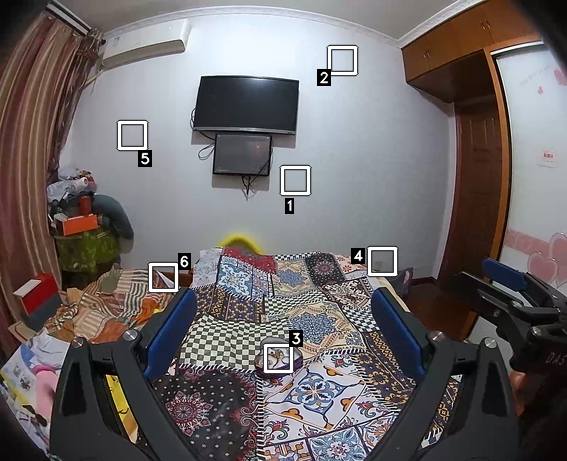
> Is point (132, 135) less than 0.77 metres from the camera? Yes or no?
no
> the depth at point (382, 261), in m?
The depth is 1.89 metres.
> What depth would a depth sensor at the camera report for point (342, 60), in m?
1.40 metres or so.
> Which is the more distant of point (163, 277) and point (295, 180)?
The farther one is point (295, 180).
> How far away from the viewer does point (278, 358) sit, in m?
About 0.40 metres.
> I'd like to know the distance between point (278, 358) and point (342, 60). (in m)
About 2.04 metres apart.
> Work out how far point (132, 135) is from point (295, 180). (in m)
Approximately 1.37 metres.
